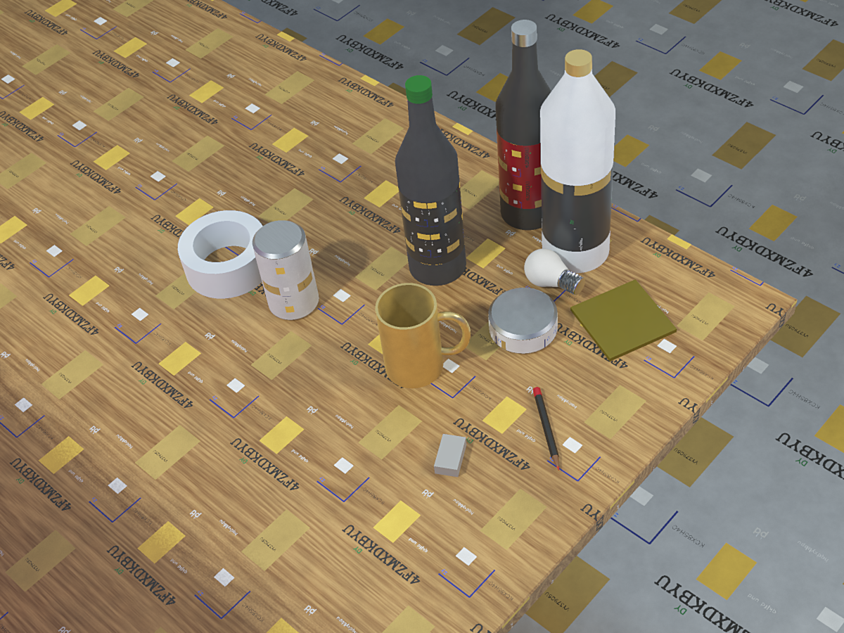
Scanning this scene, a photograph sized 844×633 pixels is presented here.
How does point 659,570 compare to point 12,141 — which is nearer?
point 12,141

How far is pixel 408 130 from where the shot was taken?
4.782 ft

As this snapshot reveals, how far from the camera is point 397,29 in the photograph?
10.240 ft

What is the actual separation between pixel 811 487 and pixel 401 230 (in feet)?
3.112

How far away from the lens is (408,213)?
152.8 cm

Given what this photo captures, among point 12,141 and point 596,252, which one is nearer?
point 596,252

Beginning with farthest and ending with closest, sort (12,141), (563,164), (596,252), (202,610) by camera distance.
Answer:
(12,141) > (596,252) > (563,164) > (202,610)

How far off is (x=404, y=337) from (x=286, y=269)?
18.7 centimetres

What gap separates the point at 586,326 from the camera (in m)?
1.538

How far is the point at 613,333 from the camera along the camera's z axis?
60.11 inches

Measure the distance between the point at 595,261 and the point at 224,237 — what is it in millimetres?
499

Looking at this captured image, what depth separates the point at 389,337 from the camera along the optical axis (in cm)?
144.3

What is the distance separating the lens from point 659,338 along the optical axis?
152.1 centimetres

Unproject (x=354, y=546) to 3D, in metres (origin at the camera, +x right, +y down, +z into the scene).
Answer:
(-0.074, 0.254, 1.368)

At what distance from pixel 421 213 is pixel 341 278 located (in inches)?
6.96

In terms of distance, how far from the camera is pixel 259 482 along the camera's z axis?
1434mm

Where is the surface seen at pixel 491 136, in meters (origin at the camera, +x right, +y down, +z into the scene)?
(0.158, -0.412, 2.830)
